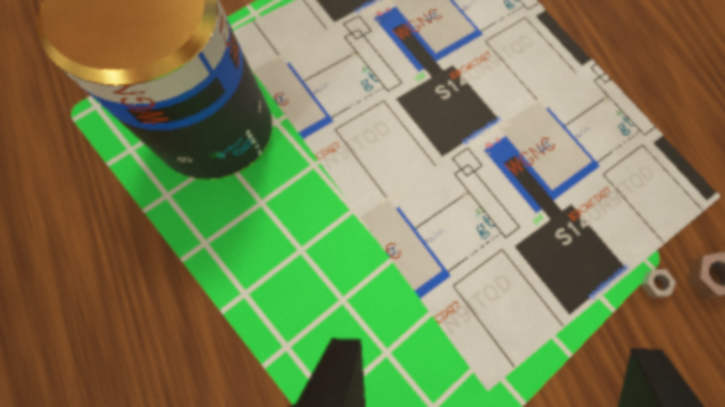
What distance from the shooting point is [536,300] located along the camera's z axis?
0.906 feet

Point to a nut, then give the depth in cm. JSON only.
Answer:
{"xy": [663, 279], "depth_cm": 27.1}

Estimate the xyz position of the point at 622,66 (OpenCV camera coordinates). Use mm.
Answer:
(197, -103, 331)

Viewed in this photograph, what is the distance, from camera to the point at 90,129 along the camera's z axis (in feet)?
1.108

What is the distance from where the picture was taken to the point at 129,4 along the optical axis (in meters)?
0.229

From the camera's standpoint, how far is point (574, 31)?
34.5 cm

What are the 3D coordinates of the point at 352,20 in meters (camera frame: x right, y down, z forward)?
(-0.004, -0.133, 0.357)

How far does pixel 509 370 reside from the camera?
26.4cm

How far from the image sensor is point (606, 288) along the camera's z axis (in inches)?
10.83

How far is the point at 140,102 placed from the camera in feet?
0.765

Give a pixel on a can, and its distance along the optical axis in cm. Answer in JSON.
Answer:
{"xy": [158, 58], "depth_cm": 21.9}

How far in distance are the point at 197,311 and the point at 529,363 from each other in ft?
0.646

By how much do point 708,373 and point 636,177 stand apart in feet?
0.434

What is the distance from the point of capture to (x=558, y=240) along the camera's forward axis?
0.946 feet
